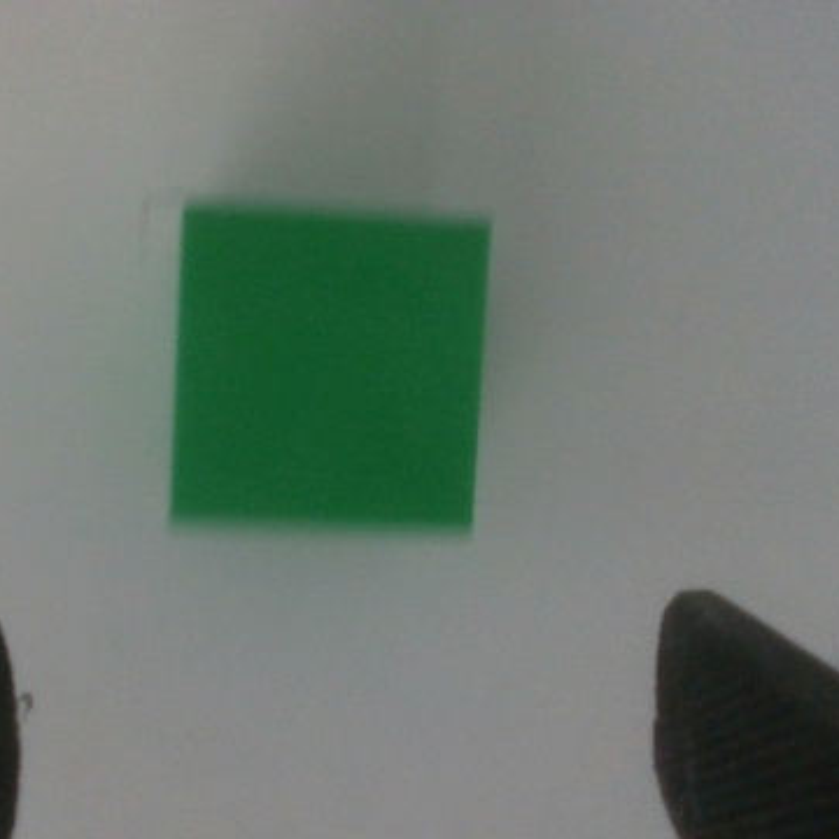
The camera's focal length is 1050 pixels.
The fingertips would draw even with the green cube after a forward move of 5.2 centimeters.
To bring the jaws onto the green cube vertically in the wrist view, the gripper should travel 1.9 centimeters up.
